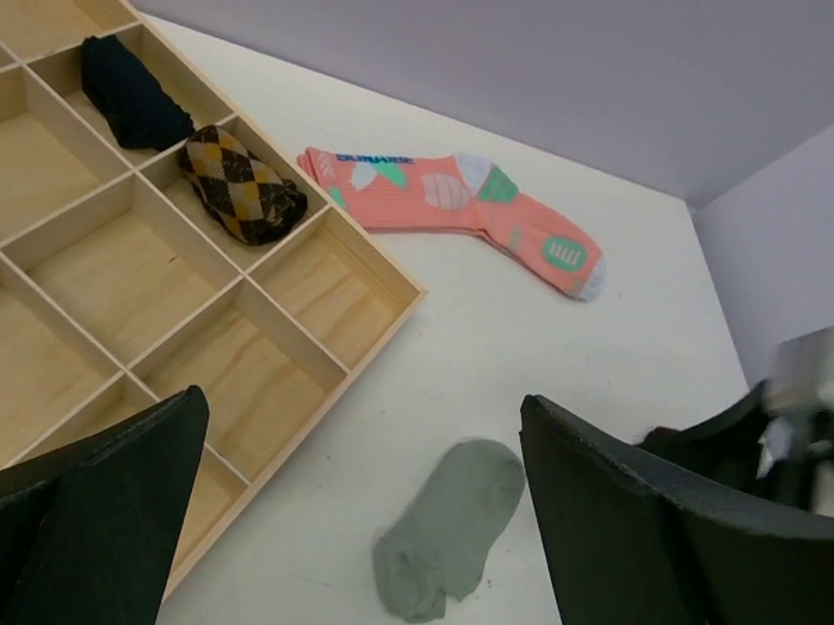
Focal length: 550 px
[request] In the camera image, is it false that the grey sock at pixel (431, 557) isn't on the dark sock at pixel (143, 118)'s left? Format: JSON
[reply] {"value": "no"}
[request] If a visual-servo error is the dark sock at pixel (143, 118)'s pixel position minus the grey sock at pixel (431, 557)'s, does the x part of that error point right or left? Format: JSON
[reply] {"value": "left"}
